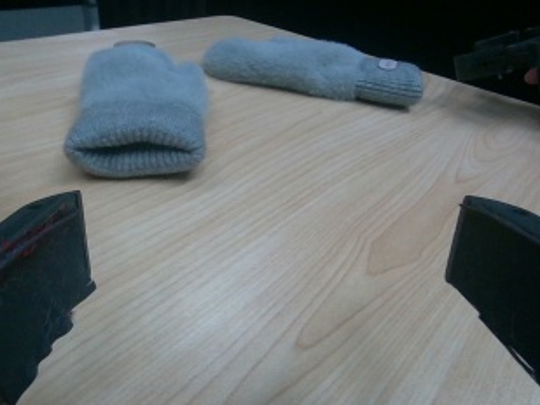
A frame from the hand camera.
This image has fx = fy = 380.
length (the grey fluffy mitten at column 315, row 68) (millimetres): 212
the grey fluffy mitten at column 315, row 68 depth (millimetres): 368
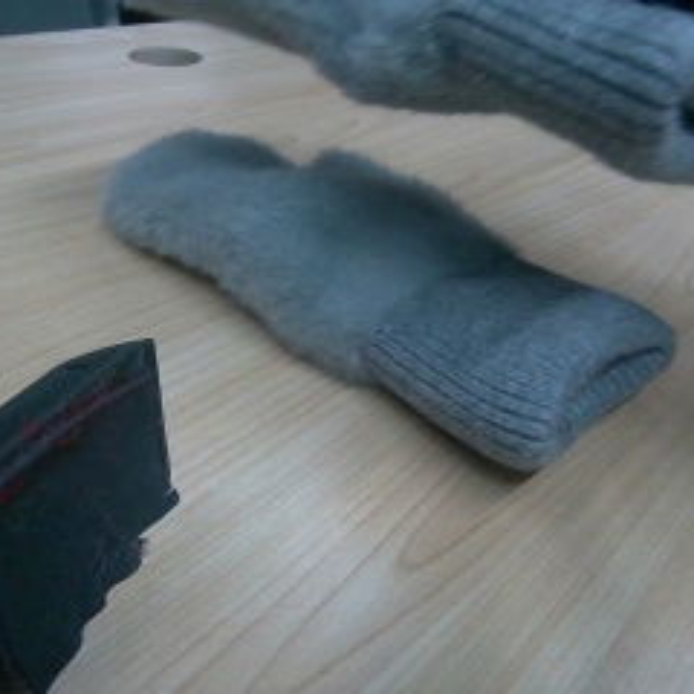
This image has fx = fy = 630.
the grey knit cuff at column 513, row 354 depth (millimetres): 170
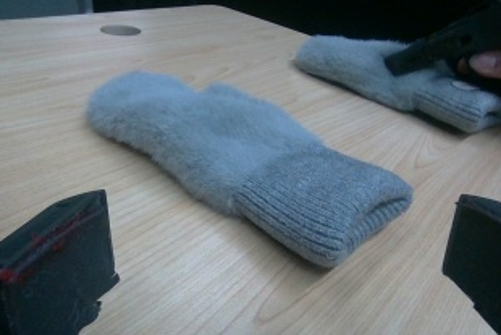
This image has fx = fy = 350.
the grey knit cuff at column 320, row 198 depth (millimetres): 169
